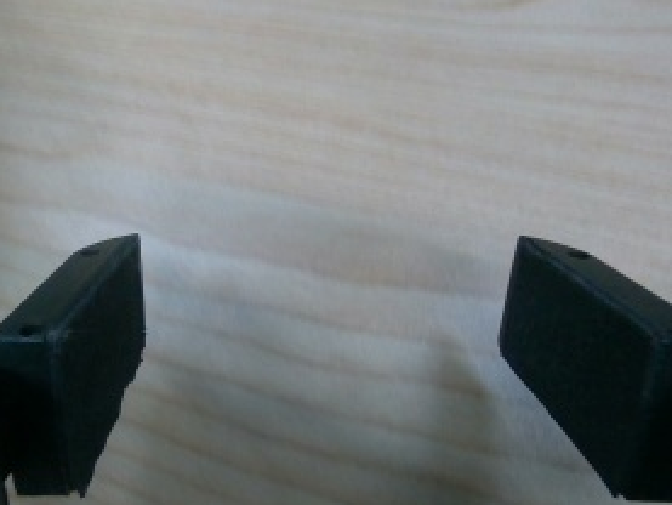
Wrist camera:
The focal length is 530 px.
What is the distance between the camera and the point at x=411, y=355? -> 12 cm
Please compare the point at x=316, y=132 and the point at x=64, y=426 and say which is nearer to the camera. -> the point at x=64, y=426
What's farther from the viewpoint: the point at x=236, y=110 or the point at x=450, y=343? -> the point at x=236, y=110
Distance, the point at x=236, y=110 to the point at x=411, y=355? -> 8 cm
